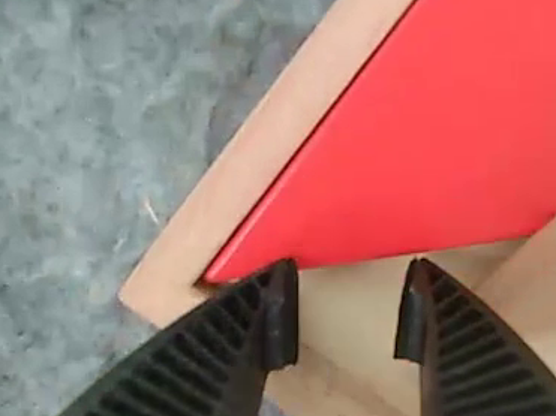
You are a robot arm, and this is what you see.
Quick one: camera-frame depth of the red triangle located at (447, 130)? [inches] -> 4.9in
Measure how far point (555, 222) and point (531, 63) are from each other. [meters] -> 0.031m
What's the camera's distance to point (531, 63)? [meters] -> 0.121m
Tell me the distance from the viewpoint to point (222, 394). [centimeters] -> 9.8cm
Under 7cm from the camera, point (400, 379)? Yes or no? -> no
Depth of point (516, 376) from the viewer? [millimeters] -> 97mm
